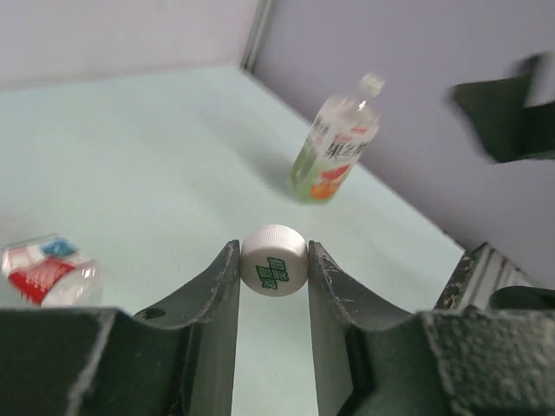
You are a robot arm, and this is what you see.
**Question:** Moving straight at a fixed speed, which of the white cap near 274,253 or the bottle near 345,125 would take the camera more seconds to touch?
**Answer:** The bottle.

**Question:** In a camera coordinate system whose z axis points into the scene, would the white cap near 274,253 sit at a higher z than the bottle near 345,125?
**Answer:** No.

